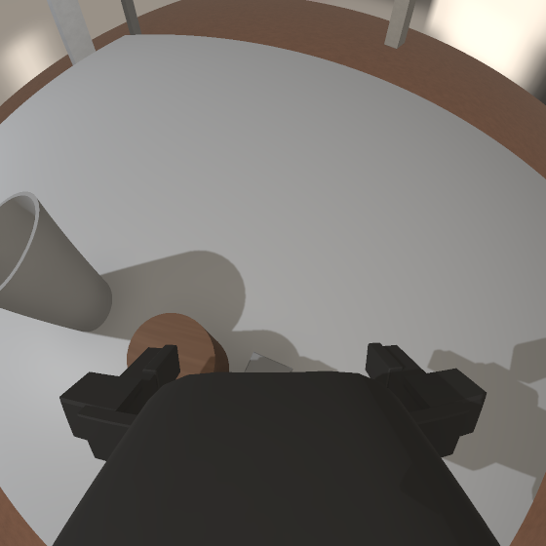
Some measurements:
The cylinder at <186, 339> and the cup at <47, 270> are 91 mm apart.
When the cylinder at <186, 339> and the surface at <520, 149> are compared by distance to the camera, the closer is the cylinder at <186, 339>.
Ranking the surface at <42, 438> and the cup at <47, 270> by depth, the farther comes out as the surface at <42, 438>.
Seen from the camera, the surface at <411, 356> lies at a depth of 192 mm.
